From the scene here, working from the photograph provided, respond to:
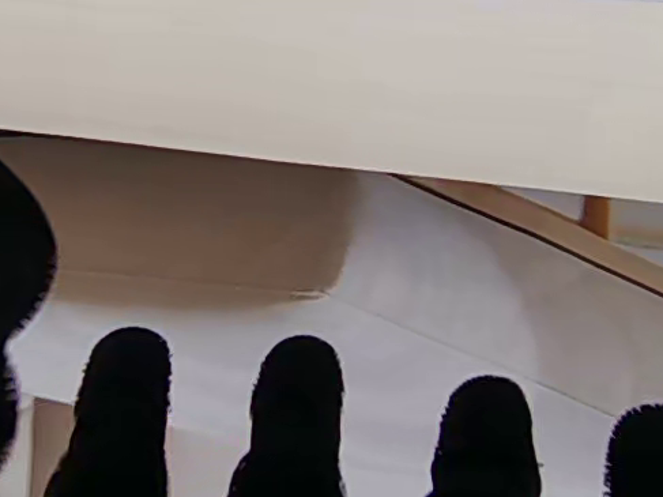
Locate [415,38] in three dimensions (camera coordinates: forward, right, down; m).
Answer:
(0.321, 0.036, -0.092)

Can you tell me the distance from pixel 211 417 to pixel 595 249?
27.9 cm

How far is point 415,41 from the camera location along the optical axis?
32.4 cm

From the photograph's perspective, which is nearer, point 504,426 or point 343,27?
point 504,426

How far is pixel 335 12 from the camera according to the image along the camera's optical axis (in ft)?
1.02

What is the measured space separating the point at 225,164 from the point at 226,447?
0.19 meters

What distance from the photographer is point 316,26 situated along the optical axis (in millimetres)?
323

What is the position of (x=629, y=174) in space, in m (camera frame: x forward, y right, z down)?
(0.421, 0.165, -0.042)

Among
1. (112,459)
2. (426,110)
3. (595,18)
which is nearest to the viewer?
(112,459)

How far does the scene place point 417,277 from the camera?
49.0cm

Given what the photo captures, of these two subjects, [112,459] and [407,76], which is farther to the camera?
[407,76]

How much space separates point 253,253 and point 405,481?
0.17 m

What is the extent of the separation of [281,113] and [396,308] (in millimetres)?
148

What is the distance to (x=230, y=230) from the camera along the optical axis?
19.58 inches

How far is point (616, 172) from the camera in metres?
0.42

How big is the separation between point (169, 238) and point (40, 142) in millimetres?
136

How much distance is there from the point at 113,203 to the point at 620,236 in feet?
1.16

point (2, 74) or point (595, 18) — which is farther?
point (2, 74)

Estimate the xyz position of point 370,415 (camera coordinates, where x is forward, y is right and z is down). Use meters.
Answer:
(0.454, 0.023, 0.099)

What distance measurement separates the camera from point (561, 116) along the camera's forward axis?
36.6 centimetres

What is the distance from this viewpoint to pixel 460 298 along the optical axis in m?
0.49

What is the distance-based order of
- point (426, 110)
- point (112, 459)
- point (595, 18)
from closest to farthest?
point (112, 459) < point (595, 18) < point (426, 110)

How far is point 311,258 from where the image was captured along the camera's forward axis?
488 mm
